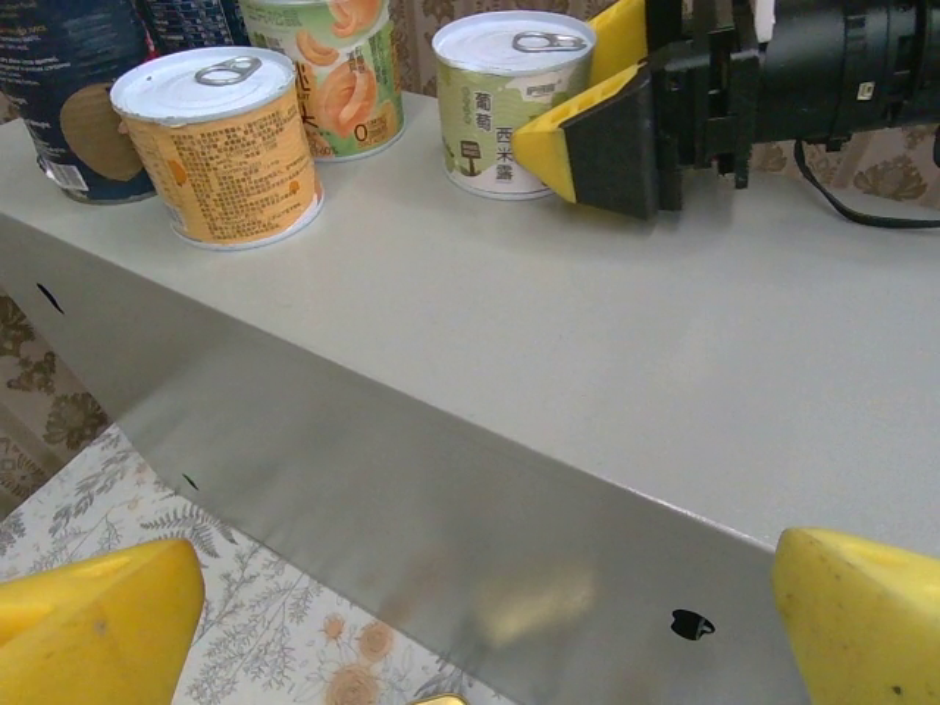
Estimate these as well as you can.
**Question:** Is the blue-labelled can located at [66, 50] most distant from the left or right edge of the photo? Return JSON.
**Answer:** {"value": "right"}

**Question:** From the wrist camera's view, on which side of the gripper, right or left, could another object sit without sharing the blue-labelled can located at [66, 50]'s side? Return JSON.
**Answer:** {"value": "right"}

